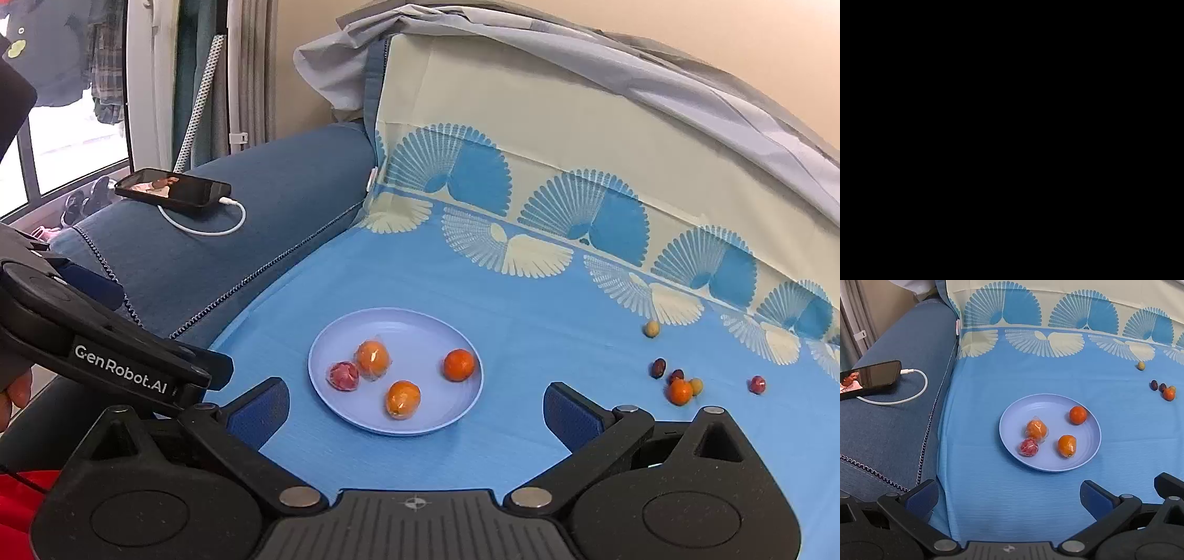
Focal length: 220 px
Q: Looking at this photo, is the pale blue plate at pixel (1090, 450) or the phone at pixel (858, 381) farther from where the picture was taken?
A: the pale blue plate
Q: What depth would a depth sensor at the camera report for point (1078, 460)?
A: 15.3 inches
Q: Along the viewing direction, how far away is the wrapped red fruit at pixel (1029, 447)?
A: 15.3 inches
